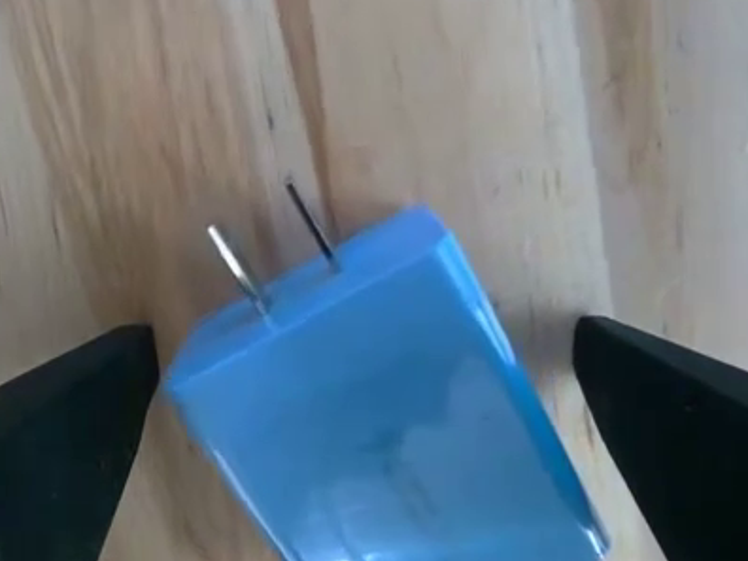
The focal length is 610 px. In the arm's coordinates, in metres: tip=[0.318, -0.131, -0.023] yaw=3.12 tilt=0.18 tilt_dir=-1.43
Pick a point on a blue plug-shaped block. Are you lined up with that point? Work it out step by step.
Blue plug-shaped block: at (376, 407)
Spot straight below the gripper: (379, 338)
Error right in the image ≈ -0.002 m
Error up in the image ≈ 0.004 m
Image right, in the arm's axes = (cos(yaw), sin(yaw)) = (cos(3.12), sin(3.12)) = (-1.000, 0.022)
Image up, in the arm's axes = (-sin(yaw), cos(yaw)) = (-0.022, -1.000)
Move = error right × image right + error up × image up = -0.002 × (-1.000, 0.022) + 0.004 × (-0.022, -1.000) = (0.002, -0.004) m
Goal = tip + move = (0.318, -0.131) + (0.002, -0.004) = (0.320, -0.135) m
Distance to move = √(0.002² + (-0.004)²) = 0.004 m
Lined up (within 0.02 m)? 0.004 < 0.02, so yes
